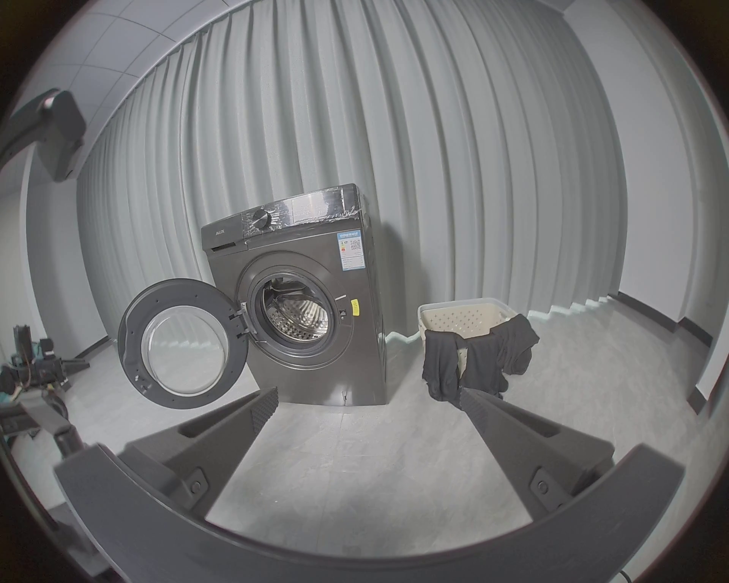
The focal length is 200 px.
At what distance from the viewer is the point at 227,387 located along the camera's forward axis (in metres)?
0.60

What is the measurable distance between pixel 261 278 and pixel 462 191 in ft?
3.50

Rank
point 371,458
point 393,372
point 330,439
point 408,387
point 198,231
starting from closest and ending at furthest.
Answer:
point 371,458 < point 330,439 < point 408,387 < point 393,372 < point 198,231

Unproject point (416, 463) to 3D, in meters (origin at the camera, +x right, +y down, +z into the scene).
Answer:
(0.169, 0.565, 0.510)

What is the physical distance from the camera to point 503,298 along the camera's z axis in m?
1.09

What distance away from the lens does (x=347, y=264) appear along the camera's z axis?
1.857ft

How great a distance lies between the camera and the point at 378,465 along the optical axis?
0.53 meters

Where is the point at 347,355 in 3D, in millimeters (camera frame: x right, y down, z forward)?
(-63, 224, 676)

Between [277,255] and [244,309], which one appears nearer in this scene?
[277,255]

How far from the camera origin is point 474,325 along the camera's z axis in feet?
2.77

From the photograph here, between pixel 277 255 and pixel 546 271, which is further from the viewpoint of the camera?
pixel 546 271

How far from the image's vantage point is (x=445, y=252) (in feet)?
3.38

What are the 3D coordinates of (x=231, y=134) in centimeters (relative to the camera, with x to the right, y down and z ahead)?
(-84.8, -99.6, 88.8)

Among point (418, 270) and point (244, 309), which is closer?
point (244, 309)

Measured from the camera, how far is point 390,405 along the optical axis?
76.9 cm

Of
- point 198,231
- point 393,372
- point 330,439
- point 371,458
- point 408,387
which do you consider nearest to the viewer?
point 371,458

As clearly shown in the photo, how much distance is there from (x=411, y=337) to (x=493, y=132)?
1.33 meters

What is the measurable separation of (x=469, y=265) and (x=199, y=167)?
1826 millimetres

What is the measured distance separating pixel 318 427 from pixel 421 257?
1.02 m

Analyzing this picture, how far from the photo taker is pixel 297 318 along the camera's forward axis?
3.088ft

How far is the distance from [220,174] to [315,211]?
1050mm

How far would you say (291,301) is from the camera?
956 millimetres

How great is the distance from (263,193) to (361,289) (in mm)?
915
